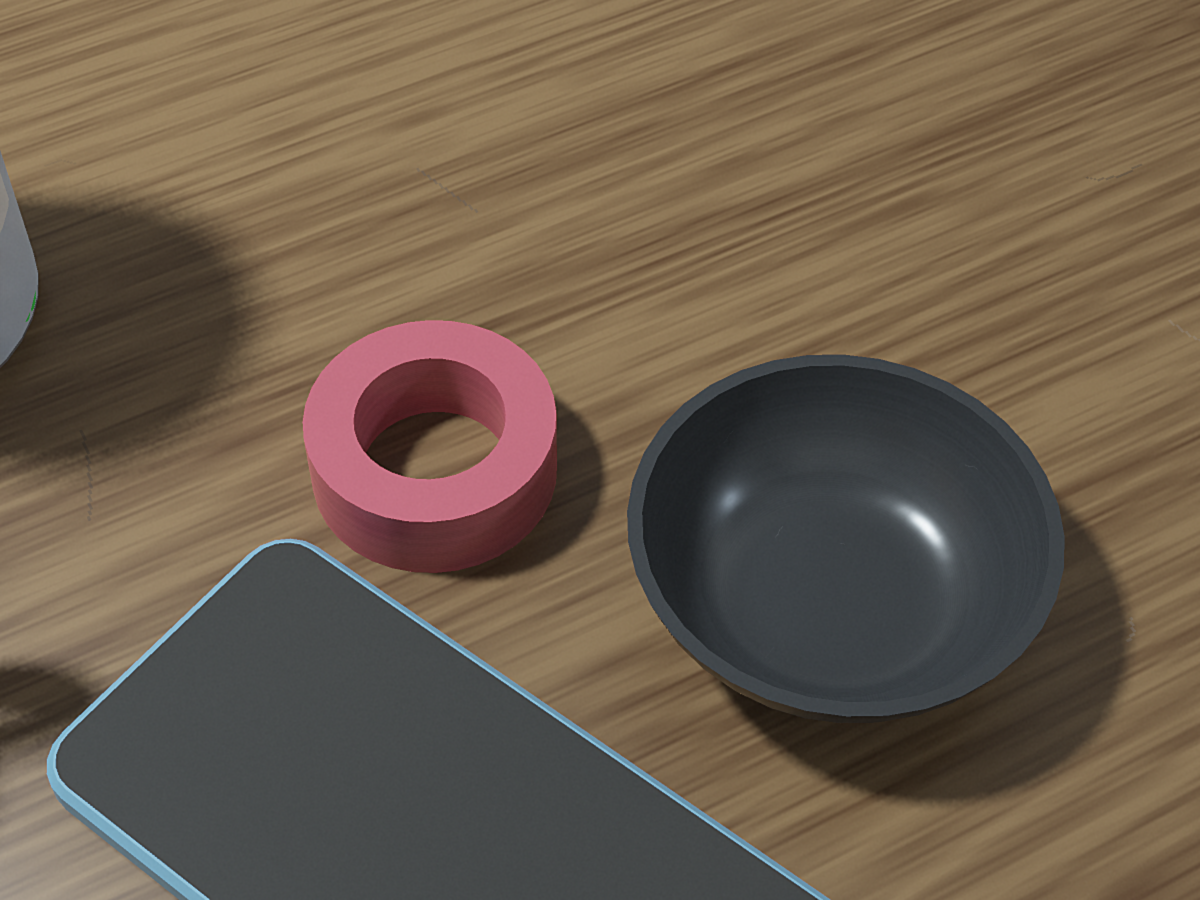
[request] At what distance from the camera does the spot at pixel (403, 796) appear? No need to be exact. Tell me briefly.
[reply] Estimated at 15 inches.
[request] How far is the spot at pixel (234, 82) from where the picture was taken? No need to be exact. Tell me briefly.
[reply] Roughly 20 inches.
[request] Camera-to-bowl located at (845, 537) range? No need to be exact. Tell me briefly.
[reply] It's roughly 17 inches from the lens.
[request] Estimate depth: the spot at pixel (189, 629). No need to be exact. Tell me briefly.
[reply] Roughly 16 inches.
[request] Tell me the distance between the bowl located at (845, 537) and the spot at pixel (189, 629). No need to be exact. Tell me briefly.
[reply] Straight line: 5 inches.
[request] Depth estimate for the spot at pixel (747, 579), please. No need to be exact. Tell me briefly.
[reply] I'd say 17 inches.
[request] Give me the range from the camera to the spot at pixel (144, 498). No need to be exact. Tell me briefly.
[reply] Estimated at 17 inches.
